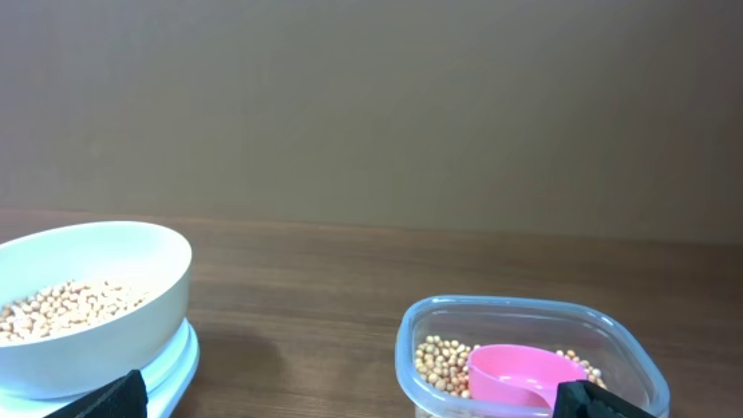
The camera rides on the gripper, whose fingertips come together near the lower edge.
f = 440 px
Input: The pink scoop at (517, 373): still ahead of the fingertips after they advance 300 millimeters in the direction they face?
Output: No.
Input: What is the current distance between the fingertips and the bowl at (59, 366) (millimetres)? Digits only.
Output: 240
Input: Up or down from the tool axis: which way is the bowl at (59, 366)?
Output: down
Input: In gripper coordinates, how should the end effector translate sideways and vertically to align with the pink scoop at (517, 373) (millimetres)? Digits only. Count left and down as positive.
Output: [-115, 146]
